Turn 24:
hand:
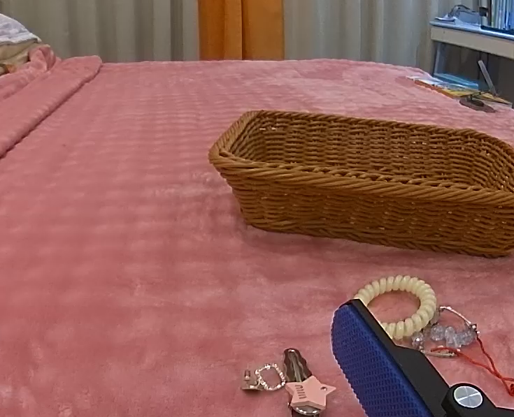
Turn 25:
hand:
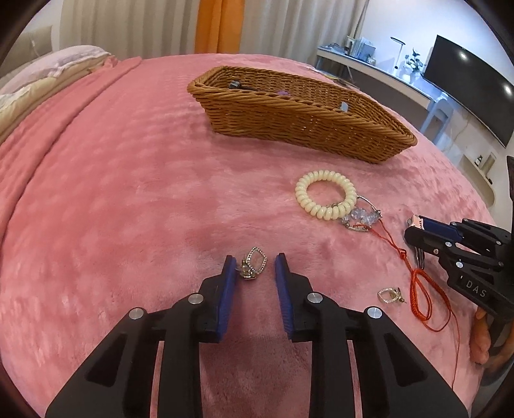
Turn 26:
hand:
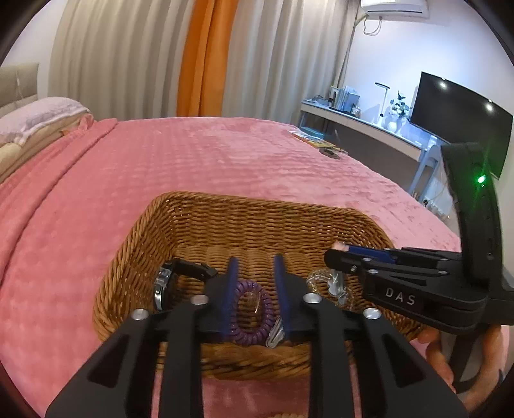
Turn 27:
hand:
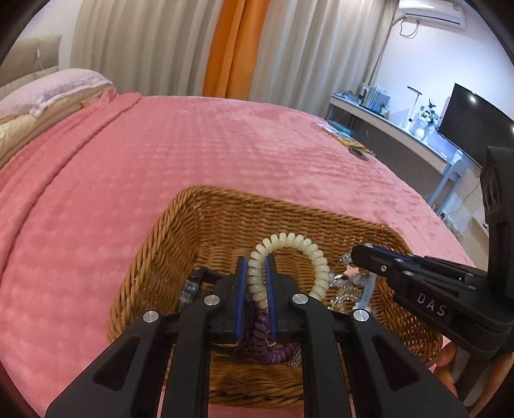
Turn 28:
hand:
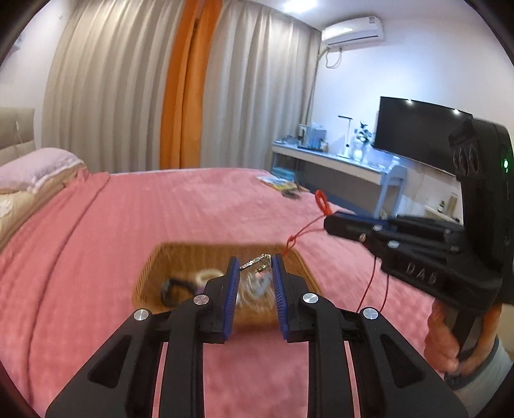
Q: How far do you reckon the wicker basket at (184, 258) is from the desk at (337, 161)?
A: ~1.438 m
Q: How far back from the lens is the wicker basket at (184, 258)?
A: ~0.371 m
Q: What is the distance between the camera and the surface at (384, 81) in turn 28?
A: ~1.322 m
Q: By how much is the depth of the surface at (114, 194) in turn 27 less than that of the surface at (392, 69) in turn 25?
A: 0.984 m
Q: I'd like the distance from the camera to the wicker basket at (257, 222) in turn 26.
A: ~0.238 m
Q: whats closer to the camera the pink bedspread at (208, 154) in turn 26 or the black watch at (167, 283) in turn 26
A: the black watch
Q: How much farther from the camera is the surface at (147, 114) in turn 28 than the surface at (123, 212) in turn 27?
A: 1.233 m
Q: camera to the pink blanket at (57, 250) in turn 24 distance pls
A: ~0.294 m
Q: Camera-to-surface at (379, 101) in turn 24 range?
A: ~0.851 m
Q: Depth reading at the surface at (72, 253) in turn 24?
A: ~0.292 m
